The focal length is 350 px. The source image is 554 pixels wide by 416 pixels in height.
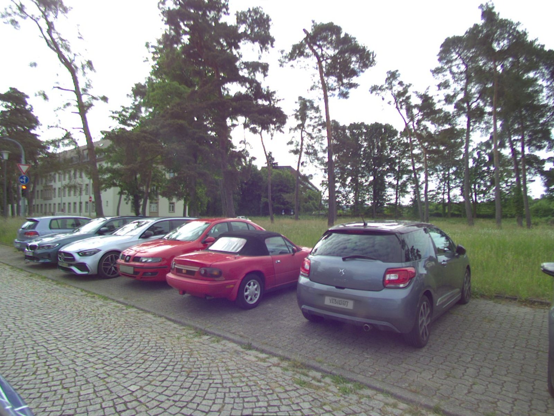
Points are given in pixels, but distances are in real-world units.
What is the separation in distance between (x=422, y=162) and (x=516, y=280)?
171 ft

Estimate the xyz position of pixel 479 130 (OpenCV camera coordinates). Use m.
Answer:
(22.36, -8.39, 38.96)

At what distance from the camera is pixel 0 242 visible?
16654 mm

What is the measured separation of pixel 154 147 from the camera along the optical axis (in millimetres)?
15623

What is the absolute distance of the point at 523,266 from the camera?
8146mm

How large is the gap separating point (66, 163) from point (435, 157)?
1927 inches

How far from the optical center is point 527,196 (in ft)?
125

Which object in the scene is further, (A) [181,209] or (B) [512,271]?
(A) [181,209]

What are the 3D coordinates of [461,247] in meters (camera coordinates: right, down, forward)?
(2.93, 0.61, 5.59)

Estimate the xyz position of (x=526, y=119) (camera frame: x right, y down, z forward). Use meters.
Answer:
(25.99, -9.00, 36.92)

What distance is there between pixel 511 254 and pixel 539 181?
4488 centimetres

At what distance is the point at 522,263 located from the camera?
28.5 ft

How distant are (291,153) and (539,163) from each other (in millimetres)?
35528

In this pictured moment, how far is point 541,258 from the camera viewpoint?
9.13 m

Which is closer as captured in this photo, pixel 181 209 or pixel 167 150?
pixel 167 150

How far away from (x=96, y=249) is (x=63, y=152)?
27493 millimetres

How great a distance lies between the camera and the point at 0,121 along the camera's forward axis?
41.3 meters

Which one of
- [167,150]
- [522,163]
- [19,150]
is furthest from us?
[522,163]

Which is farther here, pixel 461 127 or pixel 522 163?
pixel 522 163

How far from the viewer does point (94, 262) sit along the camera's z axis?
8.03 meters

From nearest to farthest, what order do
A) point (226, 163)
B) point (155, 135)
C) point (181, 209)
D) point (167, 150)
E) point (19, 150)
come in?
point (167, 150)
point (155, 135)
point (226, 163)
point (19, 150)
point (181, 209)

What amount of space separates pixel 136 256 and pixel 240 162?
10768 millimetres

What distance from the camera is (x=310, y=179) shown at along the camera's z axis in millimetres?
63182
